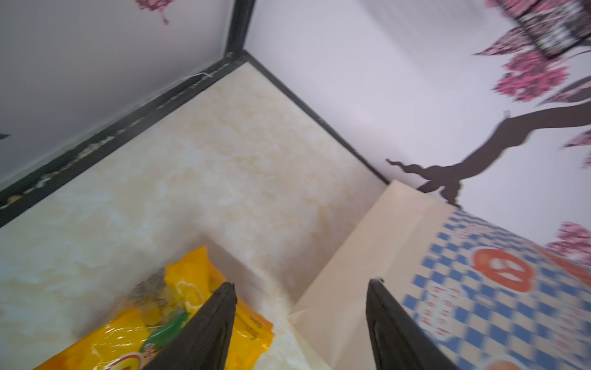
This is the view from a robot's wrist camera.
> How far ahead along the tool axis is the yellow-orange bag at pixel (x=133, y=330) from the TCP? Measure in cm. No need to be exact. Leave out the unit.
5
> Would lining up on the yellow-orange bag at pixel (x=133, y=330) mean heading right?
no
